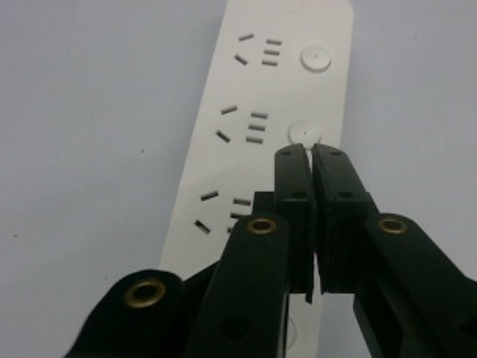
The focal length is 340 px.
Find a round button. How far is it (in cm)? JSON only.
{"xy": [314, 58], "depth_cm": 16.6}
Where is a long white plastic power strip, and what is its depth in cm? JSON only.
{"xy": [275, 84], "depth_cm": 16.3}
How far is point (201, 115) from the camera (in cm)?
15.7
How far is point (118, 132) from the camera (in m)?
0.187
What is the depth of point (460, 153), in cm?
19.3
